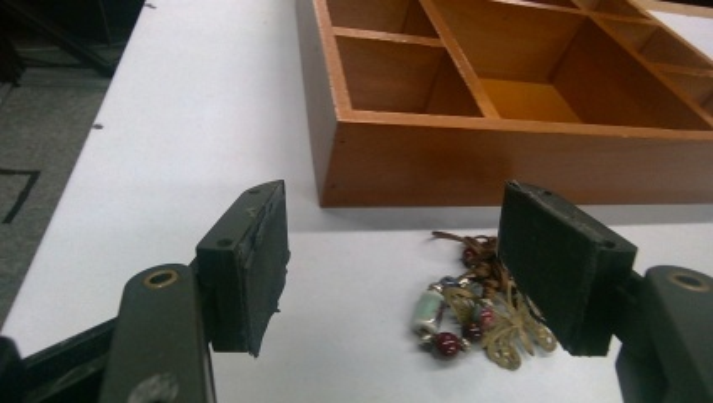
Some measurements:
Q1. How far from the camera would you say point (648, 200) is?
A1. Point (648, 200) has a depth from the camera of 8.2 inches.

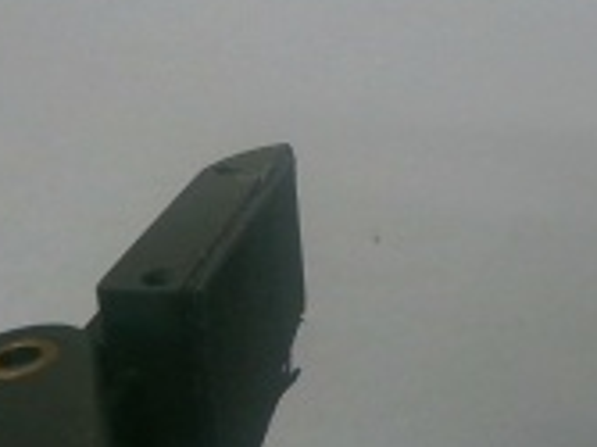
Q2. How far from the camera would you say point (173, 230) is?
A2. Point (173, 230) has a depth from the camera of 2.9 inches.

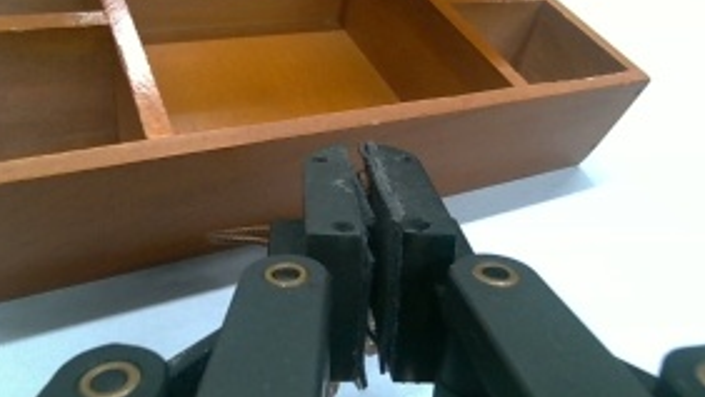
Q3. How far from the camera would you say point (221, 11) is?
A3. Point (221, 11) has a depth from the camera of 9.8 inches.

